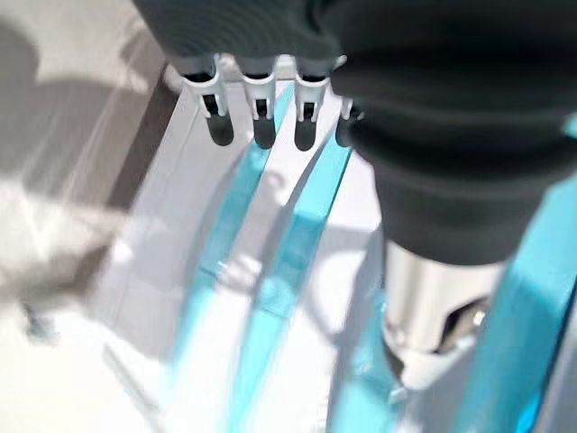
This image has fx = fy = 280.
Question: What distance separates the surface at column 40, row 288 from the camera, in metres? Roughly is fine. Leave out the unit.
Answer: 0.50

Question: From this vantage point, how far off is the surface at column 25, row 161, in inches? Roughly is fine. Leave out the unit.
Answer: 18

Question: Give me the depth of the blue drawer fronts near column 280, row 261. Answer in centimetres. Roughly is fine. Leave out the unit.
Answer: 27

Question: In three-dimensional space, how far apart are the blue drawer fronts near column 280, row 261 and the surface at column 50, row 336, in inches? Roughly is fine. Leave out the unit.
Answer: 16

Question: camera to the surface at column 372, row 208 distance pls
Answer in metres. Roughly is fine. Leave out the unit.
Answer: 0.24

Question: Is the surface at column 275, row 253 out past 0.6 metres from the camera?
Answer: No

